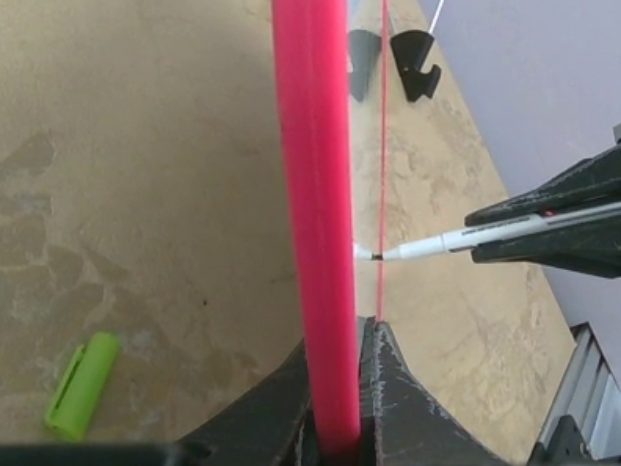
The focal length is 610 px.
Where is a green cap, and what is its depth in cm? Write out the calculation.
Pixel: (74, 400)
Edge pixels: (62, 376), (100, 392)
Size in pixels = sqrt((100 - 62)**2 + (392 - 376)**2) = 41 px
Physical size ~ 1.5 cm
Distance from the camera = focal length * physical size / size in pixels = 610 * 1.5 / 41 = 22.3 cm
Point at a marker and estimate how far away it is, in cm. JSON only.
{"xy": [464, 239], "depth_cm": 27.3}
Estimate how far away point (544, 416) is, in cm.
58.0
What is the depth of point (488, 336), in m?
0.544
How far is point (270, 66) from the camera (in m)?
0.418
